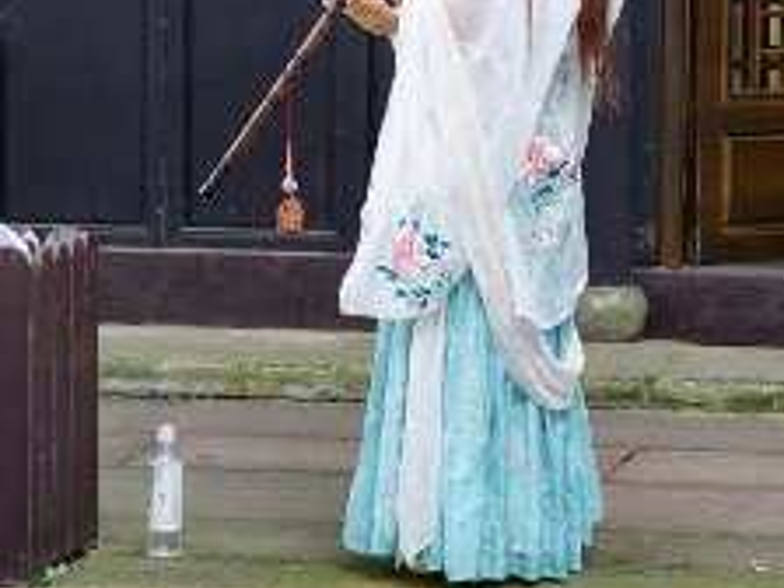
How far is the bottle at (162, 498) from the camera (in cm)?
820.4
